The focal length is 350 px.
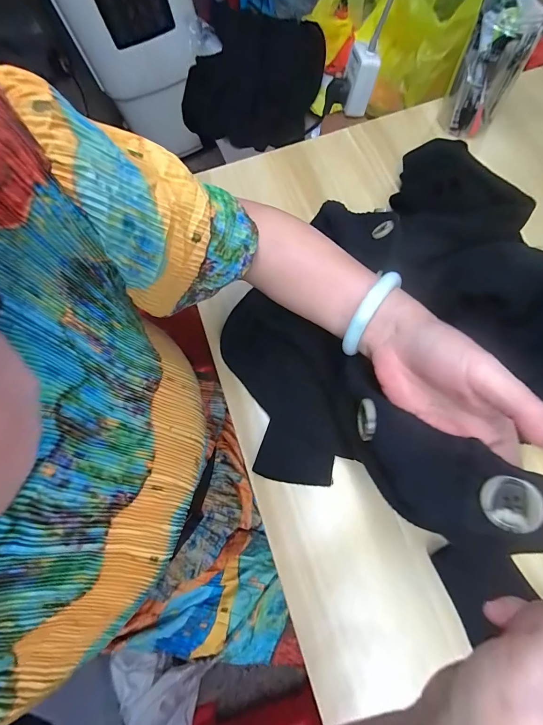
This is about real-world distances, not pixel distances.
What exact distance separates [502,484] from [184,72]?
127.8cm

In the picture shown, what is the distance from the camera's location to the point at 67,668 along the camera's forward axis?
22.1cm

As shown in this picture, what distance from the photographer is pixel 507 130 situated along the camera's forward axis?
490 millimetres

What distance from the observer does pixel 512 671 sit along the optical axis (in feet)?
0.437

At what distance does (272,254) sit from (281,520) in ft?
0.932

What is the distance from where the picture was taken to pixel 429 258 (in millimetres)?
373

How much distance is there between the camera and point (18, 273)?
0.178 meters

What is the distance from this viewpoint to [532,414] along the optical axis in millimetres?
158

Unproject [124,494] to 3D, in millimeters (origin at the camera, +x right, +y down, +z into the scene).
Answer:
(-92, 82, 234)

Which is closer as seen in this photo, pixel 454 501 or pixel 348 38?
pixel 454 501

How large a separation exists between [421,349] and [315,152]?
1.474ft

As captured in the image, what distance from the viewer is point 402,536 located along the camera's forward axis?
0.377 metres

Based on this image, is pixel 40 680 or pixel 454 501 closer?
pixel 454 501

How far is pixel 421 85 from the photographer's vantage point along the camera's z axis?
22.35 inches

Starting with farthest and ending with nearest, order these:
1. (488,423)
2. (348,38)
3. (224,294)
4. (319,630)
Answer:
(348,38)
(224,294)
(319,630)
(488,423)

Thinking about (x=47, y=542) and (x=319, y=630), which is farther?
(x=319, y=630)

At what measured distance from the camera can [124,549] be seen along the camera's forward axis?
23.4 cm

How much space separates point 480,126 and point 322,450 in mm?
540

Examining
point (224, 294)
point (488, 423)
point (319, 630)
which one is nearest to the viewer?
point (488, 423)

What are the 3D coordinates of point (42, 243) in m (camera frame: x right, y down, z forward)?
(-0.116, -0.062, 0.182)

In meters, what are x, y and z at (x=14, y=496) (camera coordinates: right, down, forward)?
(-0.132, 0.068, 0.195)

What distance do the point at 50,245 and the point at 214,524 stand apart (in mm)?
352
